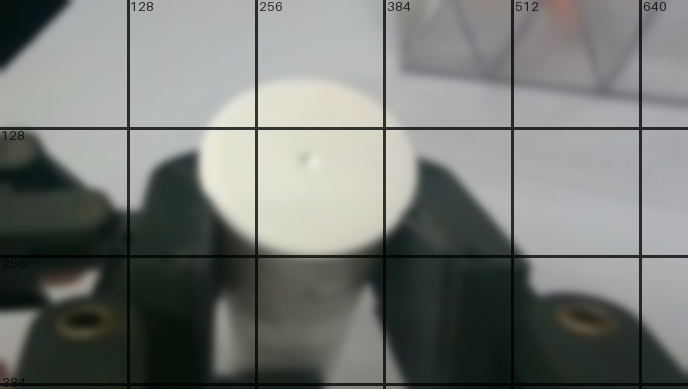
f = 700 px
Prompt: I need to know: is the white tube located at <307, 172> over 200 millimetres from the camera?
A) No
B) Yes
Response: A

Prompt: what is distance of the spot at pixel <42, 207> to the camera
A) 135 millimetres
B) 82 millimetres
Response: A

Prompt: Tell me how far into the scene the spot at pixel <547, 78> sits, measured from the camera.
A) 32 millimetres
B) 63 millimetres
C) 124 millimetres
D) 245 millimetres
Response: D

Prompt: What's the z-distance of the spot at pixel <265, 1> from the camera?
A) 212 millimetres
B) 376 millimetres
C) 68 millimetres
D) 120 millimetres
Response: B

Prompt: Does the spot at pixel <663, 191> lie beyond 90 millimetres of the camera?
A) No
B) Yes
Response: B

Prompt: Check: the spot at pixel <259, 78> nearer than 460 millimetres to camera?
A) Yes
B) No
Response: A

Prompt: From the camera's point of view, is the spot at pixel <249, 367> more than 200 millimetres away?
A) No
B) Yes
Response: A

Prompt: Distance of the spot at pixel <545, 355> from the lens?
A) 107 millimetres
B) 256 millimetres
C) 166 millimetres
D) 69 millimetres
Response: D

